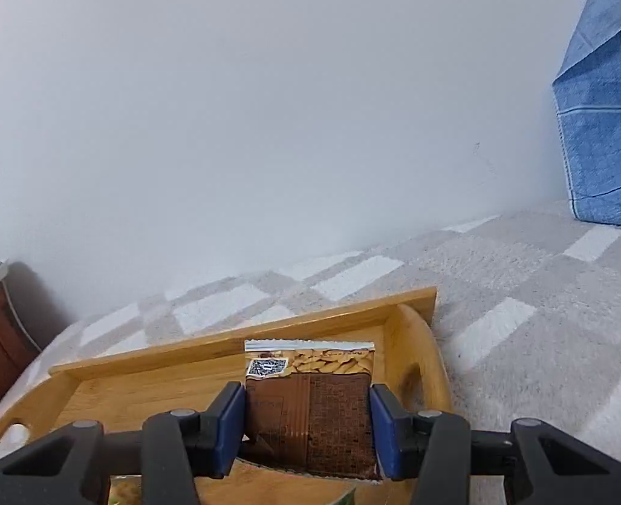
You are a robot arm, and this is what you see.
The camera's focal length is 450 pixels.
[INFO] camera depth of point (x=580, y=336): 25.7 cm
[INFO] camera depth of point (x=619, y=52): 39.0 cm
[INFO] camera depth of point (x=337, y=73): 47.4 cm
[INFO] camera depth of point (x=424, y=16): 43.3 cm
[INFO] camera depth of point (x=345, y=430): 12.2 cm
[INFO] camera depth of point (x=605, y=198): 38.6 cm
